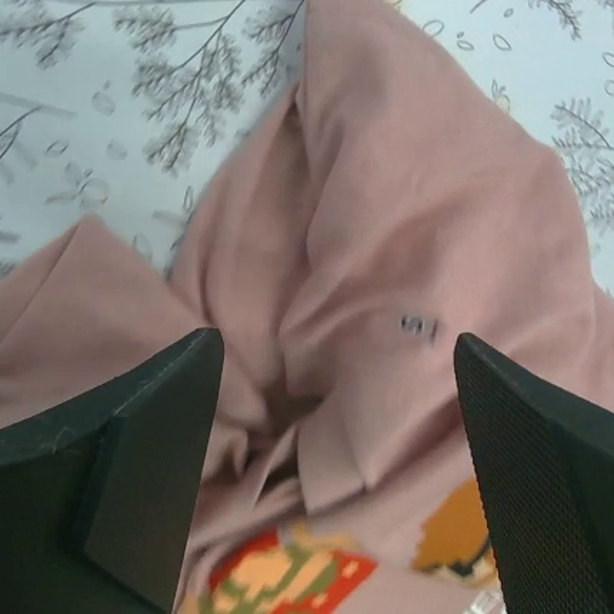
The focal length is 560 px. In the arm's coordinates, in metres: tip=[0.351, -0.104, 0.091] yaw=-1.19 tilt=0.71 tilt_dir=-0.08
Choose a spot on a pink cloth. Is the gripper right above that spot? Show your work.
Pink cloth: at (386, 207)
Going straight down, the gripper lands at: (272, 283)
Gap right in the picture ≈ 0.034 m
Gap up in the picture ≈ 0.031 m
Picture right, in the arm's axes = (cos(yaw), sin(yaw)) = (cos(-1.19), sin(-1.19)) = (0.372, -0.928)
Picture up, in the arm's axes = (-sin(yaw), cos(yaw)) = (0.928, 0.372)
Move = gap right × picture right + gap up × picture up = 0.034 × (0.372, -0.928) + 0.031 × (0.928, 0.372) = (0.041, -0.020) m
New position = tip + move = (0.351, -0.104) + (0.041, -0.020) = (0.392, -0.124) m
Distance to move = √(0.041² + (-0.020)²) = 0.046 m
Lined up (within 0.02 m)? 0.046 ≥ 0.02, so no
